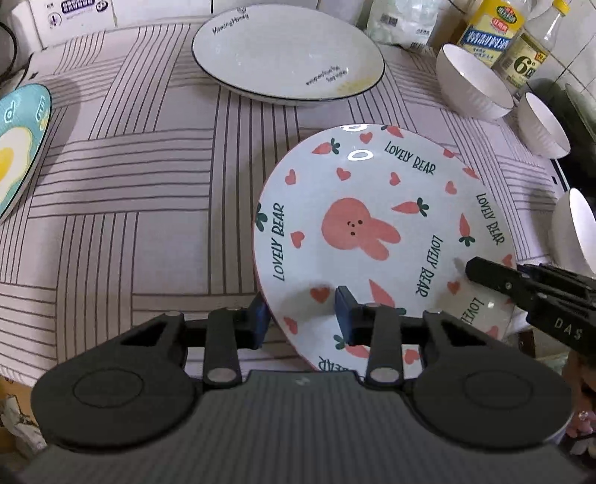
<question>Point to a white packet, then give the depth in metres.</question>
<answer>[402, 22], 0.271 metres</answer>
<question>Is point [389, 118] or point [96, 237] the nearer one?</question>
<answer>Point [96, 237]</answer>
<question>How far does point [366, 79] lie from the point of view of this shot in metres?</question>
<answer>0.237 metres</answer>
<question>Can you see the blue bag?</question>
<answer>Nope</answer>
